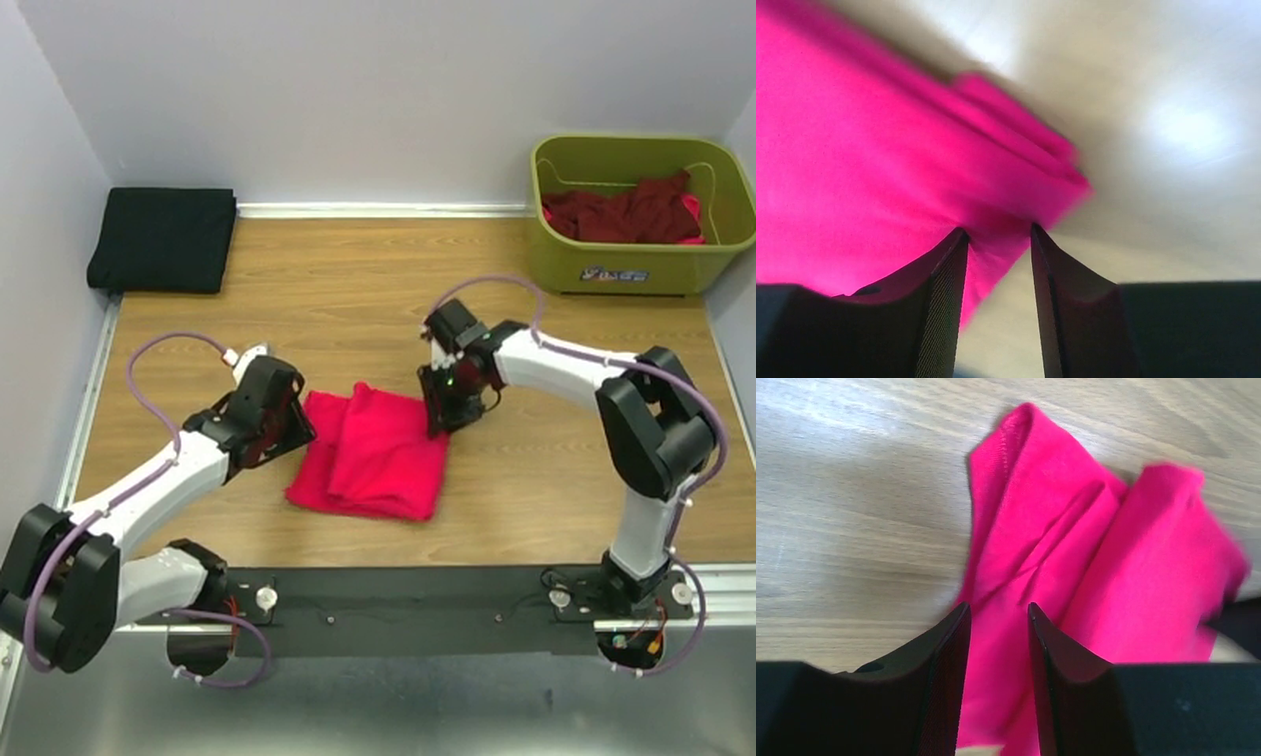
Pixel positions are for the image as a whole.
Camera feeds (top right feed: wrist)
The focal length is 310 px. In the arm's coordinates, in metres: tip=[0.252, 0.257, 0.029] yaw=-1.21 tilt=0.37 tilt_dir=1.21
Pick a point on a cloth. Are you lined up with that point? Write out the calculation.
Cloth: at (875, 157)
Going straight down, the gripper lands at: (999, 231)
Error right in the picture ≈ -0.053 m
Error up in the picture ≈ 0.036 m
Picture right, in the arm's axes = (cos(yaw), sin(yaw)) = (cos(-1.21), sin(-1.21)) = (0.353, -0.936)
Picture up, in the arm's axes = (-sin(yaw), cos(yaw)) = (0.936, 0.353)
Move = error right · picture right + error up · picture up = -0.053 · (0.353, -0.936) + 0.036 · (0.936, 0.353) = (0.015, 0.062) m
Goal = tip + move = (0.252, 0.257) + (0.015, 0.062) = (0.267, 0.319) m
Length of the move = √(0.015² + 0.062²) = 0.064 m
Lined up (within 0.02 m)? 0.064 ≥ 0.02, so no
